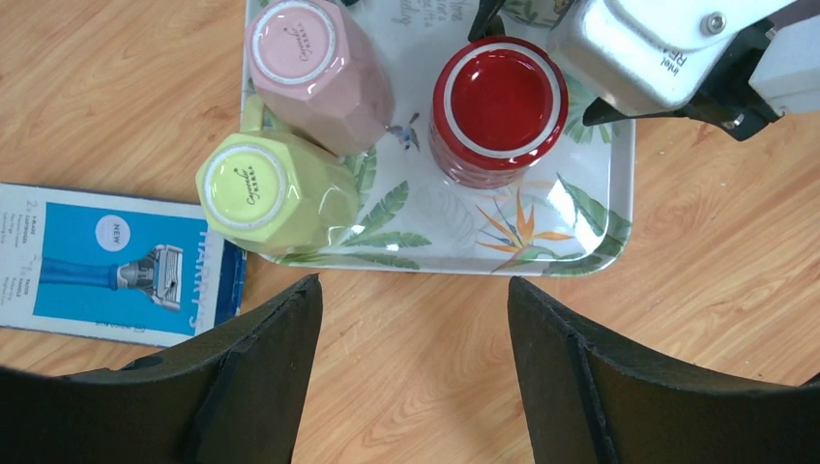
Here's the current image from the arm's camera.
Q1. Taking the top-left corner as the origin, which would have the maximum y pixel coordinate, the yellow-green mug at x=275, y=184 or the pink mug at x=320, y=82?
A1. The yellow-green mug.

Q2. For someone facing the lens head-on, which arm, right or left, could reach the yellow-green mug at x=275, y=184 without crossing their body?
A2. Right.

Q3. To set a cup down right next to the blue razor box at x=121, y=273, which side of the image should it go on, left or right?
A3. Left.

Q4. If y coordinates were measured upward from the bottom edge of the photo, which of the yellow-green mug at x=275, y=184 or the pink mug at x=320, y=82 would have the smaller y?
A4. The yellow-green mug.

